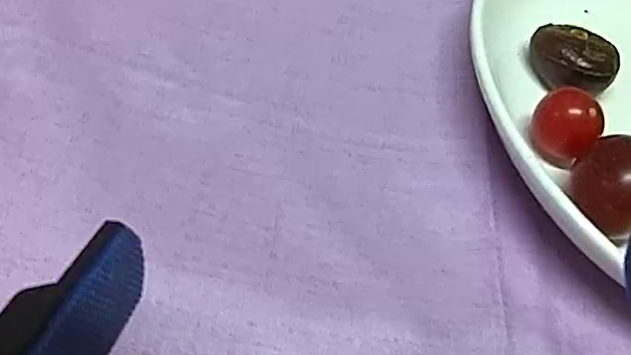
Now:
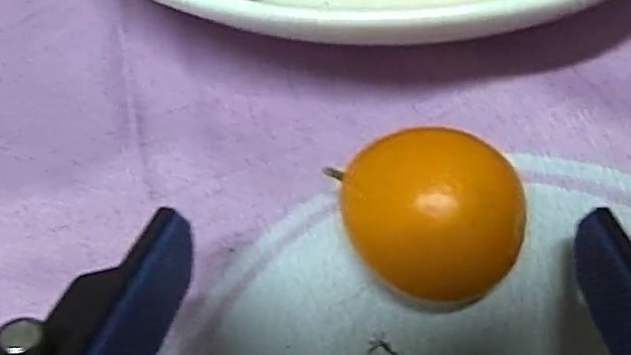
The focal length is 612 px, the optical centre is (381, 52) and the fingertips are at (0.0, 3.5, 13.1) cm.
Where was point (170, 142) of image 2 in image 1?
[525, 332]
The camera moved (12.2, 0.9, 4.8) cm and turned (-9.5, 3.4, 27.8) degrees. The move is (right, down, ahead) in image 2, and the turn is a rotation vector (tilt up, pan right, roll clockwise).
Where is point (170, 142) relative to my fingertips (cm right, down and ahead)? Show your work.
Match in image 1: (525, 332)
Lens distortion: too large to triangulate
Estimated depth ≈ 15.3 cm
Right of the camera ≈ -5.6 cm
Down from the camera ≈ 2.4 cm
Offset = (right, down, depth) − fingertips = (-5.6, 2.4, 15.3) − (0.0, 3.5, 13.1) = (-5.6, -1.1, 2.2) cm
Would closing now pinch that exact spot? no
